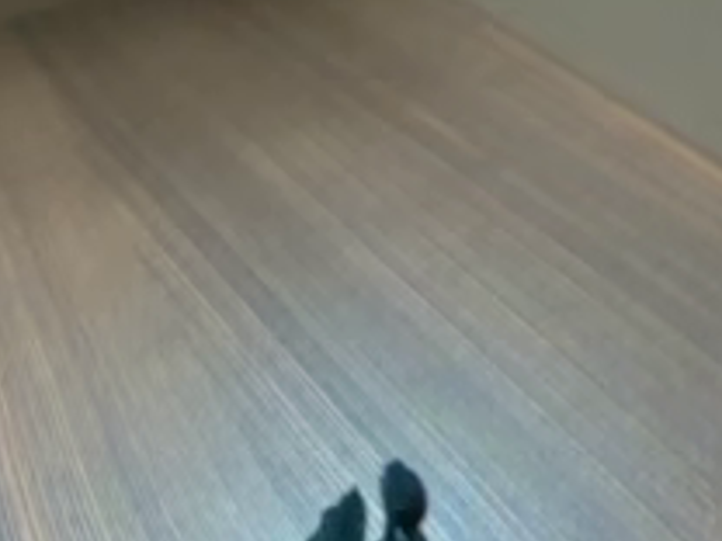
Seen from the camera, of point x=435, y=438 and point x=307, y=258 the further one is point x=307, y=258.
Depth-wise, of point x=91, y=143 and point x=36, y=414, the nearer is point x=36, y=414.
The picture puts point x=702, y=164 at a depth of 57.4 cm.
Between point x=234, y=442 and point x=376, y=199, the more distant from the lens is point x=376, y=199.
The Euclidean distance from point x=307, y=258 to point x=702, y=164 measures 20.7 cm.
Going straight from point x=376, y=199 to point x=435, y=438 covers 18.1 cm.
